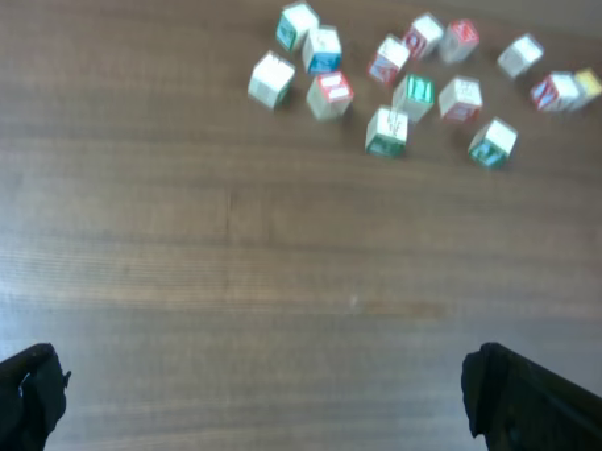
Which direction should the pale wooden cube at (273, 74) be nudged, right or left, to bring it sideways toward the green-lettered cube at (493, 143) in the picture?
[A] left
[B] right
[B]
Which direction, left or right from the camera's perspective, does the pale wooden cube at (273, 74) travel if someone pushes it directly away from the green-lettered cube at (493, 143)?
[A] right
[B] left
[B]
